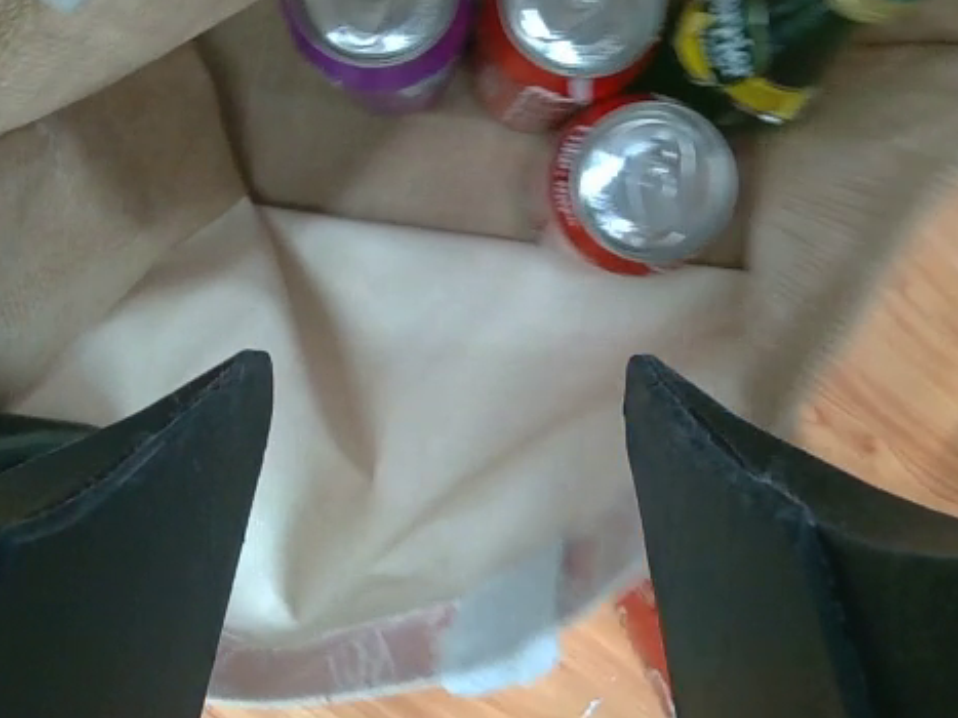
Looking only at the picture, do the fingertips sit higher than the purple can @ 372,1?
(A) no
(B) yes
A
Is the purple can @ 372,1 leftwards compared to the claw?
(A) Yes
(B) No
A
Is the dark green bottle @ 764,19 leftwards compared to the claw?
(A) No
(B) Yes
A
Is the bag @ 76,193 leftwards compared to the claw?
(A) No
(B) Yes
B
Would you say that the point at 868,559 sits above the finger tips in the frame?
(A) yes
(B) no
B
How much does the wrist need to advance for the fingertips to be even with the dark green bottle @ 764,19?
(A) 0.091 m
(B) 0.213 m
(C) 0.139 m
C
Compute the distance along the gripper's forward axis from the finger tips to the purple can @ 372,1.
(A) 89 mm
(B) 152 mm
B
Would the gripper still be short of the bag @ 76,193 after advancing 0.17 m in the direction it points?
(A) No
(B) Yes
A
